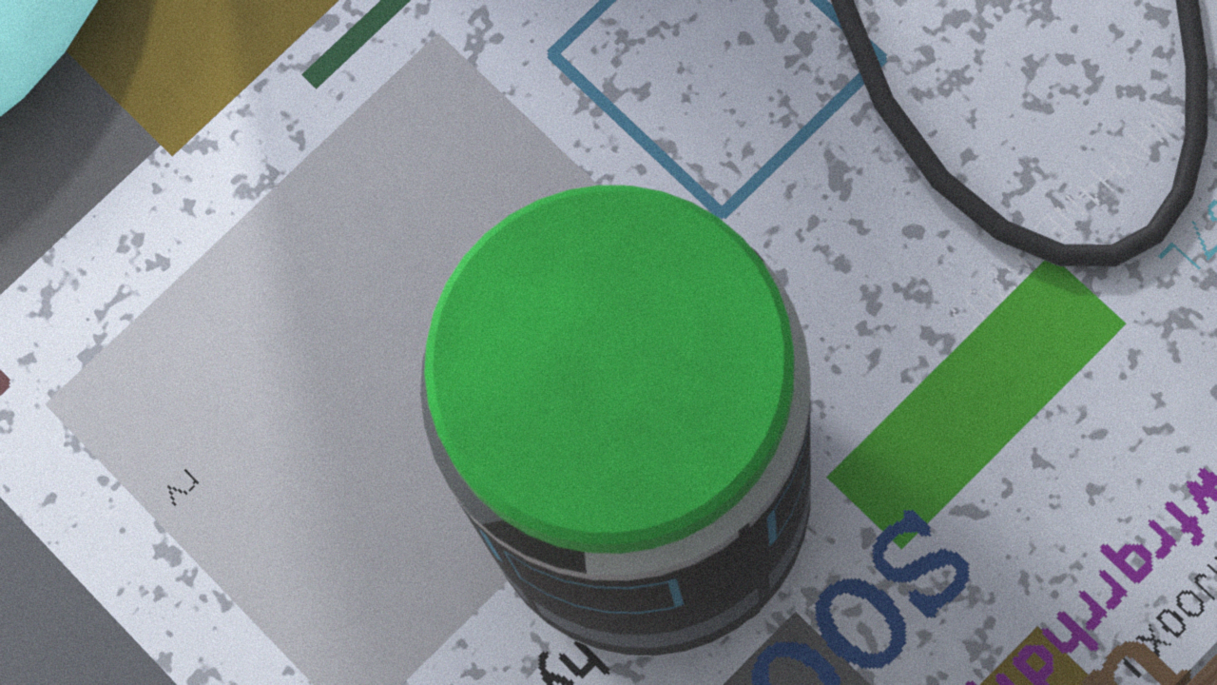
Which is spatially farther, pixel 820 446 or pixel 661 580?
pixel 820 446

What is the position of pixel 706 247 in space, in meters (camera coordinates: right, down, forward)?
(0.020, -0.020, 0.584)

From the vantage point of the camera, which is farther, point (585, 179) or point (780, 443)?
point (585, 179)

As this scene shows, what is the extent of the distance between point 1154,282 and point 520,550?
218 mm

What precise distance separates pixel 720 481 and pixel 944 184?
0.609 feet

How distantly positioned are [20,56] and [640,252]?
23.8 cm

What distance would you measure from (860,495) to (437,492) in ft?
0.356

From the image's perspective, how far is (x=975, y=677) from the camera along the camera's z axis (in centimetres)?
70.5

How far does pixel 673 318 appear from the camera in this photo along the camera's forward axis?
22.86 inches

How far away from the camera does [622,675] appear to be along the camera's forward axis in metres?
0.711

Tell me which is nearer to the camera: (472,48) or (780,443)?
(780,443)

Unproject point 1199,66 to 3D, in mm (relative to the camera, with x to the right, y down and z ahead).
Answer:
(154, -72, 734)

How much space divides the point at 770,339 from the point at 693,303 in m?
0.018

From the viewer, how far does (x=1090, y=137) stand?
737 millimetres

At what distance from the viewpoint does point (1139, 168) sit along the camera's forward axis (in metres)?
0.734

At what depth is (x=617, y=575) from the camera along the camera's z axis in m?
0.588

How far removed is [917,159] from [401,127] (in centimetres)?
13.7

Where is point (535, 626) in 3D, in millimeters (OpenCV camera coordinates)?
(-18, 72, 716)

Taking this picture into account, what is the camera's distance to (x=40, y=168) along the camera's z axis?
75.6 cm

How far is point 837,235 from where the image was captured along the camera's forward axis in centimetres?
73.6

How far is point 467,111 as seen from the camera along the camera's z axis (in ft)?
2.465
